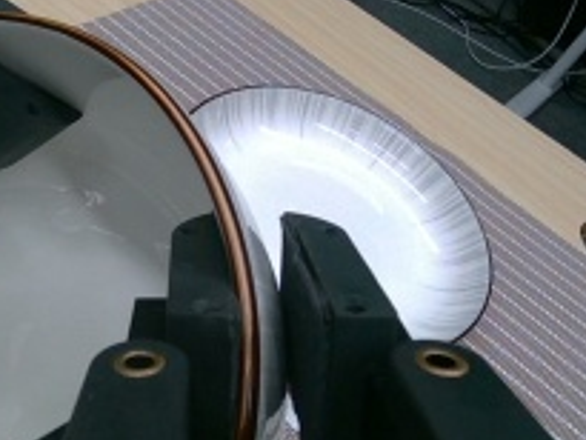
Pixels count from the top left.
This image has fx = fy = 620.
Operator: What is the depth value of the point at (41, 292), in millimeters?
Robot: 143 millimeters
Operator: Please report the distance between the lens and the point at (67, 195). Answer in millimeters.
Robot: 138 millimeters
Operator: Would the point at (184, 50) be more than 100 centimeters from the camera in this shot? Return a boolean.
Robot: false
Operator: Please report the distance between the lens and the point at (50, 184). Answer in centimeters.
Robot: 13.8 centimeters
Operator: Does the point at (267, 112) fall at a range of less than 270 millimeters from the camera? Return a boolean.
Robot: false
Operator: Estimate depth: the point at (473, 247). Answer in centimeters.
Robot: 36.0 centimeters
